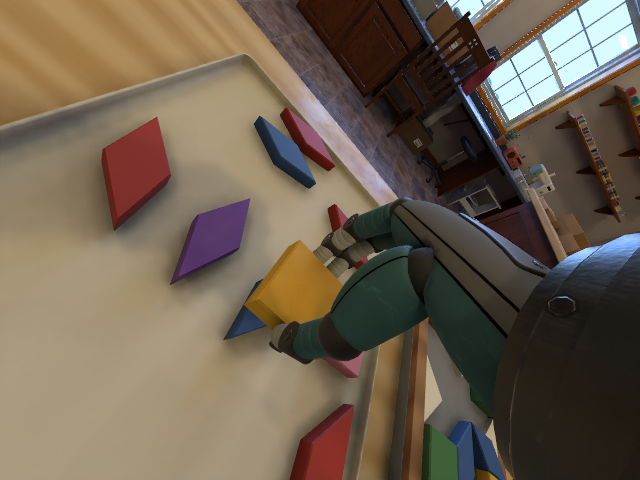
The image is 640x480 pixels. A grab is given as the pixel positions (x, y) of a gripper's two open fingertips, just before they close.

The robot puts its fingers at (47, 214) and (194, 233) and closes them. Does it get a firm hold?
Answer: No

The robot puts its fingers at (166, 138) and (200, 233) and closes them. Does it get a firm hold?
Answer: No

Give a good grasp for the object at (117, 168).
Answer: [[77, 165], [181, 175]]

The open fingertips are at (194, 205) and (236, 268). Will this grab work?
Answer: Yes

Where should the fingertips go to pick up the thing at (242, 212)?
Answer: [[191, 206], [232, 270]]

